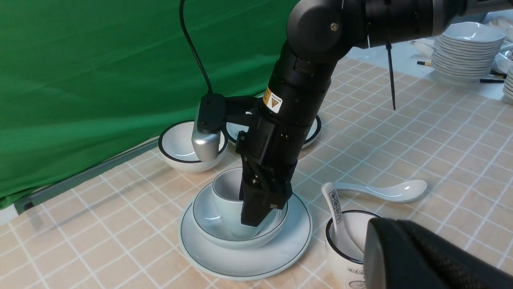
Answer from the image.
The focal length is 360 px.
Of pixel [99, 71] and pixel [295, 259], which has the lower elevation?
Pixel [295, 259] is lower.
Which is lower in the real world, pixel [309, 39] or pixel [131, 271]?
It's pixel [131, 271].
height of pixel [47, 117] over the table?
It's 10.4 cm up.
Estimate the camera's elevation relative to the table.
The camera is at 38.5 cm.
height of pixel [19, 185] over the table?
It's 1.7 cm up.
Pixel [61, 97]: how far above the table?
Its height is 12.8 cm.
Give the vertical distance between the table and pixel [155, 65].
It's 13.2 cm up.
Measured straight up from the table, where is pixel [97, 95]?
Its height is 11.3 cm.
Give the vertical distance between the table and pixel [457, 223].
Its height is 0.0 cm.
